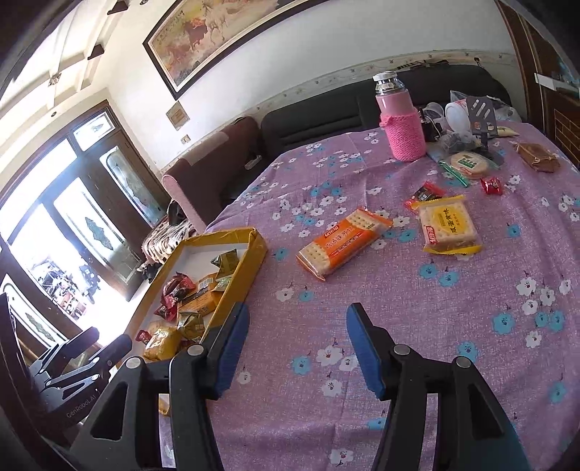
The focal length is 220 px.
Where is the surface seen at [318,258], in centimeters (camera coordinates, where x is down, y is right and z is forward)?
(1.2, 2.8, 28.6)

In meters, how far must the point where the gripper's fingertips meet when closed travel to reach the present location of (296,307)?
0.144

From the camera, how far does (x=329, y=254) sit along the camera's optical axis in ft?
0.923

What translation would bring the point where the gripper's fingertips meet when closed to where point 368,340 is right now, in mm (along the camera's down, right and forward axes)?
(1, 29, -47)

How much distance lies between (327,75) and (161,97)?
195.7 centimetres

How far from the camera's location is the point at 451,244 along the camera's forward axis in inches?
8.25

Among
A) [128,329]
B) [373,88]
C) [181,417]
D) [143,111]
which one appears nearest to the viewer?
[181,417]

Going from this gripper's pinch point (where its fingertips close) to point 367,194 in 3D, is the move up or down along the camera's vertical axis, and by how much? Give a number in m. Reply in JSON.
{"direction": "up", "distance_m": 0.129}

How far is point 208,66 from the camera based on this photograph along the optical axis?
1422mm

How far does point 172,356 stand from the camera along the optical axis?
262 millimetres

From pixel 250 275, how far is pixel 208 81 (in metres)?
2.194

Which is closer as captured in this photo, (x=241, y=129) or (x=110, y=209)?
(x=241, y=129)

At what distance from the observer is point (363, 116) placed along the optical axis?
3.917 ft

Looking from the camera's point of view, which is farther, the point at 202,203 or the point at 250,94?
the point at 250,94

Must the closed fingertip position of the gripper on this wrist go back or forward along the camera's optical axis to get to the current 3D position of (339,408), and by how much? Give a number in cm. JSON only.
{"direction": "forward", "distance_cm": 3.1}

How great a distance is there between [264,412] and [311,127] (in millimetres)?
1624

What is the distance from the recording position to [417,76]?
0.920 metres

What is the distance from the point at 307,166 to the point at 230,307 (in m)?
0.452

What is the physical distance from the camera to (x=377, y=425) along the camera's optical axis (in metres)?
0.132

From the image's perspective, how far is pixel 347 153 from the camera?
53.9cm

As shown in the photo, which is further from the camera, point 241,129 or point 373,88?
point 241,129

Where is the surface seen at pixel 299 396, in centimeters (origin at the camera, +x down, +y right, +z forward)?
(14.4, 0.3, 18.4)

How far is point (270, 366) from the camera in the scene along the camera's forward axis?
0.731 feet

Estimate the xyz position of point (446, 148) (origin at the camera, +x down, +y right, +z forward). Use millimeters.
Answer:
(-198, 295, 332)

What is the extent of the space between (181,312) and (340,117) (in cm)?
147.8

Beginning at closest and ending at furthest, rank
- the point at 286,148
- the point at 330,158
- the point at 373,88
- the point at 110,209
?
the point at 330,158, the point at 373,88, the point at 286,148, the point at 110,209

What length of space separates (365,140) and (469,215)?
414mm
